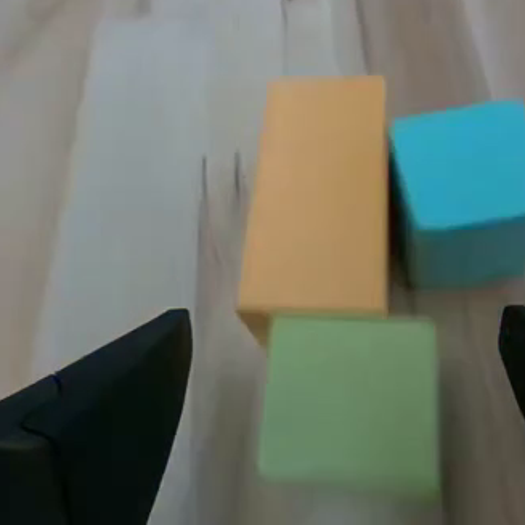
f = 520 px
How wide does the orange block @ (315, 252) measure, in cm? 3
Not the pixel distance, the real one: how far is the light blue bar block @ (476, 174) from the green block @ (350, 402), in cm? 5
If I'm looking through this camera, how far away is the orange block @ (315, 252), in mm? 103
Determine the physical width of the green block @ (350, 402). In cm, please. 3
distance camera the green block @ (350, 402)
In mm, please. 89
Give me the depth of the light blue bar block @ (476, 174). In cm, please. 11
